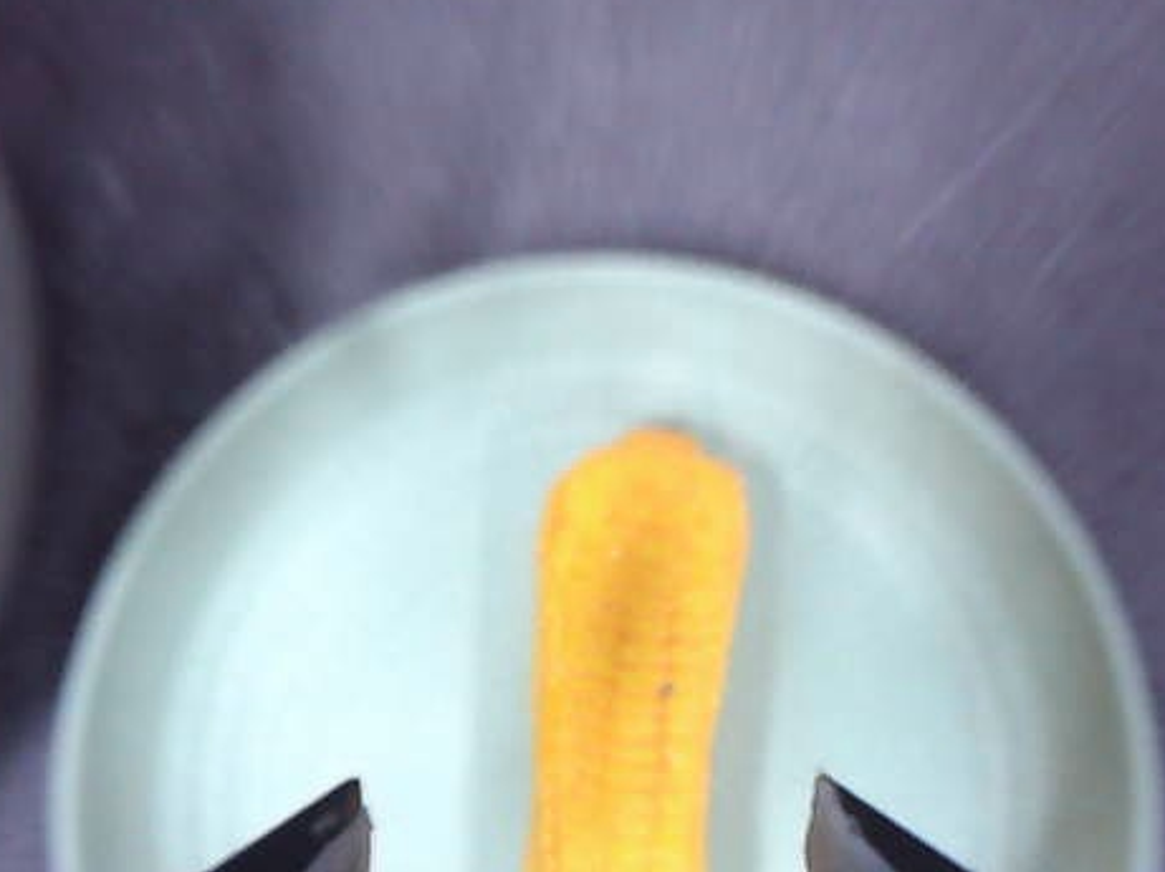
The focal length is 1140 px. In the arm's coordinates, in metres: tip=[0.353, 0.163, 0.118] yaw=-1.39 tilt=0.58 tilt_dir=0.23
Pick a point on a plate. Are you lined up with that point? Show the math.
Plate: pixel (309, 617)
Where the gripper would land: (598, 816)
Error right in the image ~ -0.060 m
Error up in the image ~ 0.039 m
Image right, in the arm's axes = (cos(yaw), sin(yaw)) = (cos(-1.39), sin(-1.39)) = (0.180, -0.984)
Image up, in the arm's axes = (-sin(yaw), cos(yaw)) = (0.984, 0.180)
Move = error right * image right + error up * image up = -0.060 * (0.180, -0.984) + 0.039 * (0.984, 0.180) = (0.028, 0.066) m
New position = tip + move = (0.353, 0.163) + (0.028, 0.066) = (0.381, 0.229) m
Distance to move = sqrt(0.028**2 + 0.066**2) = 0.072 m
Lined up (within 0.02 m)? 0.072 >= 0.02, so no
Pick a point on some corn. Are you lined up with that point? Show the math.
Corn: pixel (640, 559)
Where the gripper would land: (598, 816)
Error right in the image ~ 0.007 m
Error up in the image ~ 0.044 m
Image right, in the arm's axes = (cos(yaw), sin(yaw)) = (cos(-1.39), sin(-1.39)) = (0.180, -0.984)
Image up, in the arm's axes = (-sin(yaw), cos(yaw)) = (0.984, 0.180)
Move = error right * image right + error up * image up = 0.007 * (0.180, -0.984) + 0.044 * (0.984, 0.180) = (0.045, 0.001) m
New position = tip + move = (0.353, 0.163) + (0.045, 0.001) = (0.398, 0.164) m
Distance to move = sqrt(0.045**2 + 0.001**2) = 0.045 m
Lined up (within 0.02 m)? 0.045 >= 0.02, so no
